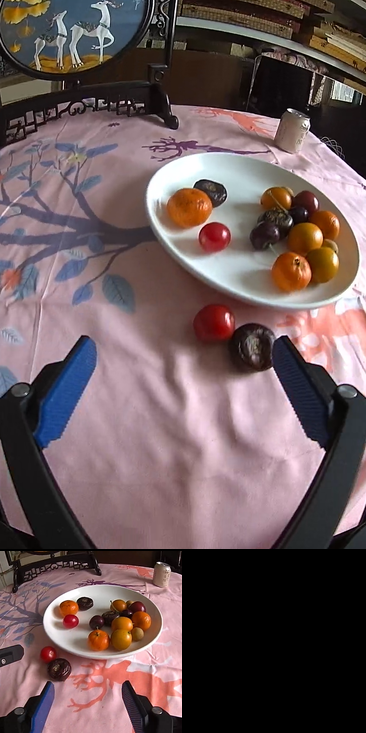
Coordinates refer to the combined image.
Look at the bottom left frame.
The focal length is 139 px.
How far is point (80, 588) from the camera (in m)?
0.358
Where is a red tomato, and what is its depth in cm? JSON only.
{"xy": [70, 621], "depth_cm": 27.3}
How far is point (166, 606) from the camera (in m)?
0.334
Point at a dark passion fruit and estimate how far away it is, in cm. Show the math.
Location: (59, 669)
Opposite edges: (47, 669), (71, 669)
Apparent size = 71 - 47 = 24 px
Real size ~ 3.9 cm
Depth = focal length * real size / apparent size = 139 * 3.9 / 24 = 22.6 cm
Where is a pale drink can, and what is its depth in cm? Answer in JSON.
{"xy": [162, 574], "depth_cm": 39.1}
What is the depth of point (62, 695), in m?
0.202
